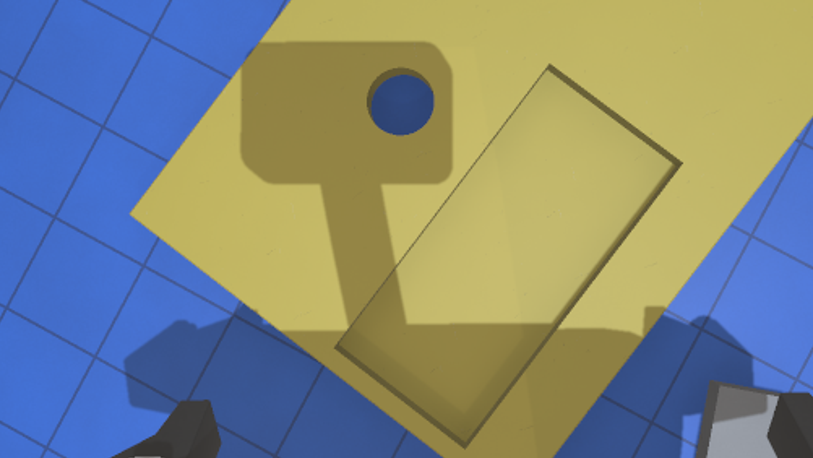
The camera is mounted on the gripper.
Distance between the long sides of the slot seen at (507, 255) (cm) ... 5.1 cm
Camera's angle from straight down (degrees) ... 6°
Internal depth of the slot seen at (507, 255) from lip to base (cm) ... 0.8 cm
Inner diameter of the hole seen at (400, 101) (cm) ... 2.1 cm
